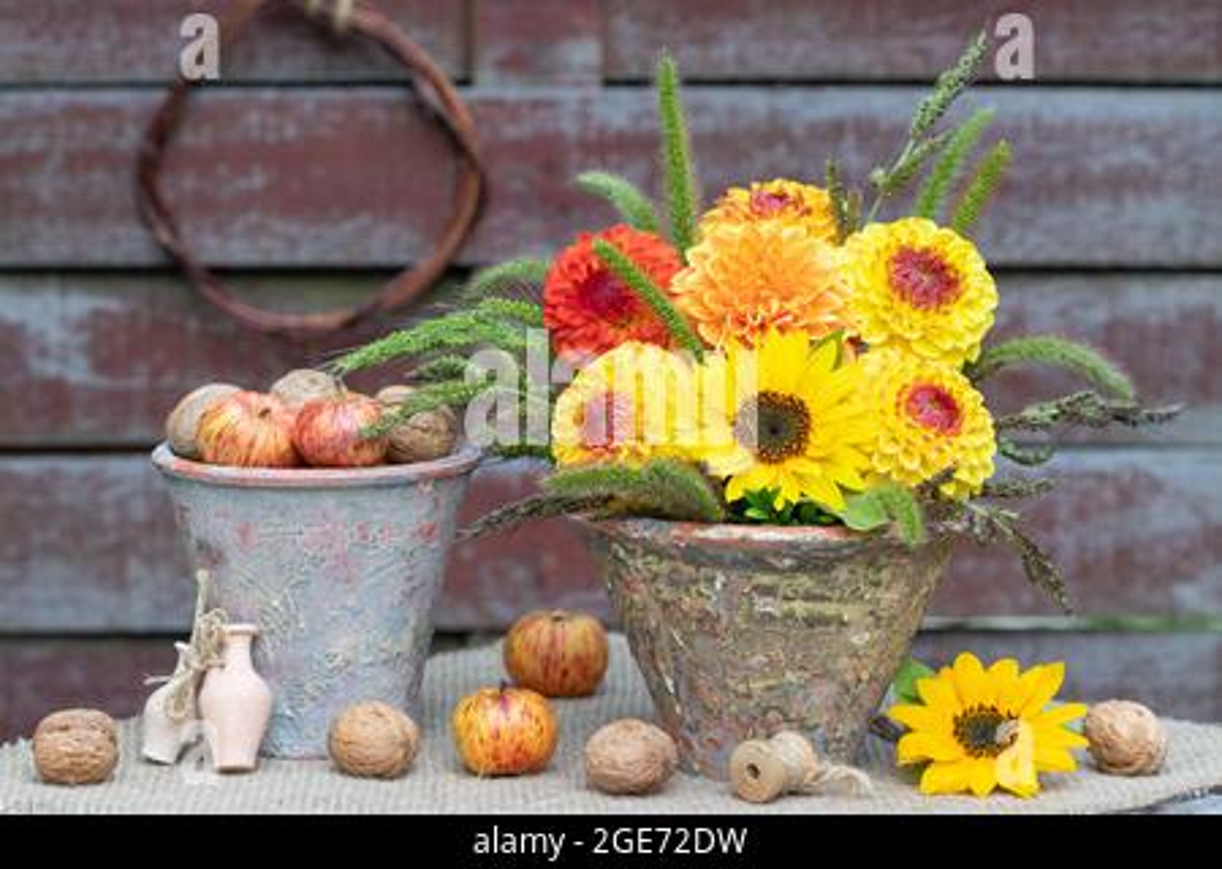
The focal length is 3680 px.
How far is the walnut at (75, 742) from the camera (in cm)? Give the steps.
Opposite edges: (32, 747), (119, 747)
Physical size ≈ 4.0 cm
Size in the image = 119 − 32 = 87 px
Distance = focal length × physical size ÷ size in the image = 3680 × 4.0 ÷ 87 = 169.2 cm
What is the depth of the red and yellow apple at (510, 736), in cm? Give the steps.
Opposite edges: (451, 731), (557, 731)
Physical size ≈ 4.9 cm
Size in the image = 557 − 451 = 106 px
Distance = focal length × physical size ÷ size in the image = 3680 × 4.9 ÷ 106 = 170.1 cm
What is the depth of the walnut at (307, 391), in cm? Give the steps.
Opposite edges: (269, 391), (345, 388)
Physical size ≈ 3.7 cm
Size in the image = √((345 − 269)² + (391 − 388)²) = 76 px
Distance = focal length × physical size ÷ size in the image = 3680 × 3.7 ÷ 76 = 179.2 cm
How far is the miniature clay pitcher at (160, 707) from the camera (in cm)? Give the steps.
Opposite edges: (175, 642), (175, 762)
Physical size ≈ 5.6 cm
Size in the image = 762 − 642 = 120 px
Distance = focal length × physical size ÷ size in the image = 3680 × 5.6 ÷ 120 = 171.7 cm
